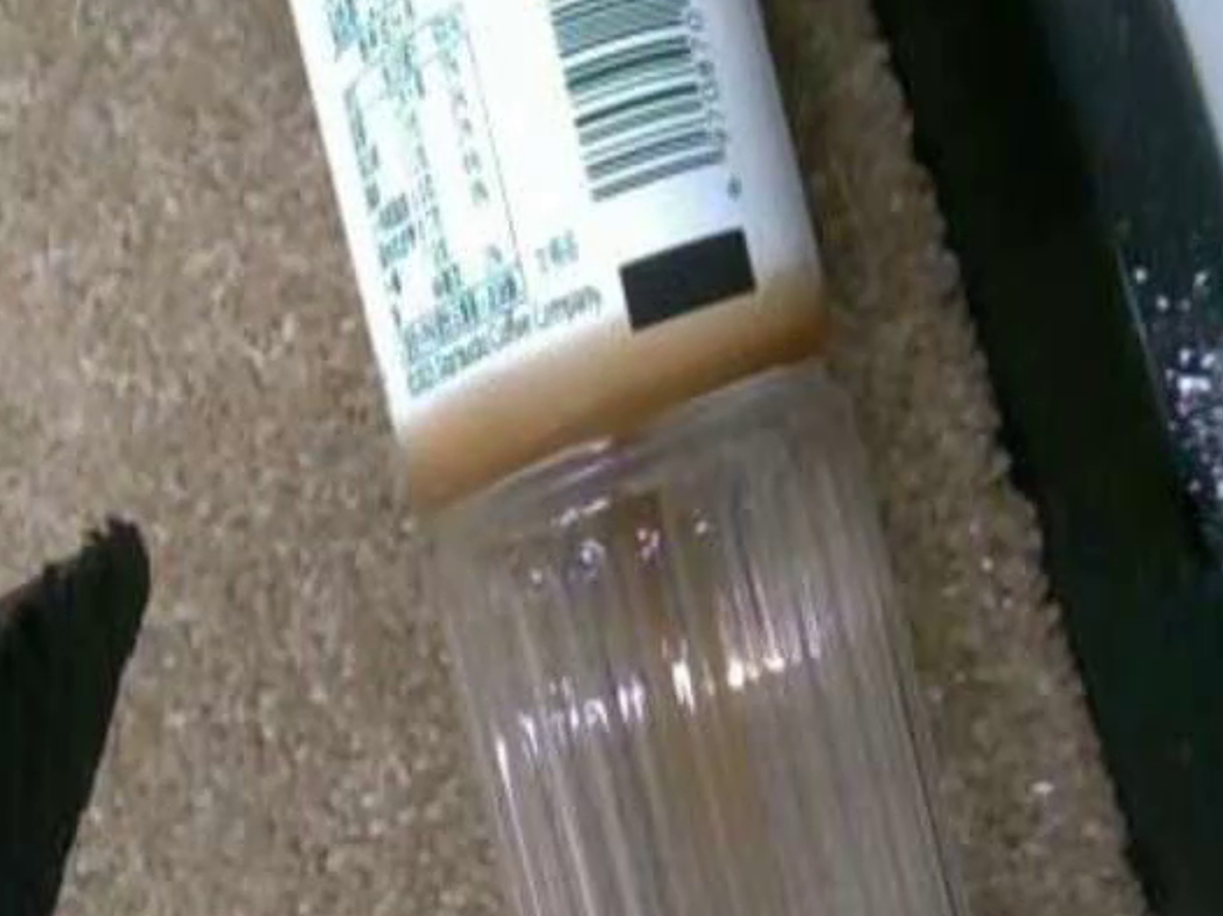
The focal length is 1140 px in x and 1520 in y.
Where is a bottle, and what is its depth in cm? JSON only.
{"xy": [542, 84], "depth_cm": 11.4}
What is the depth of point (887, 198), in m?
0.160
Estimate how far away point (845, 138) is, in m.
0.160
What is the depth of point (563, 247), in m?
0.114
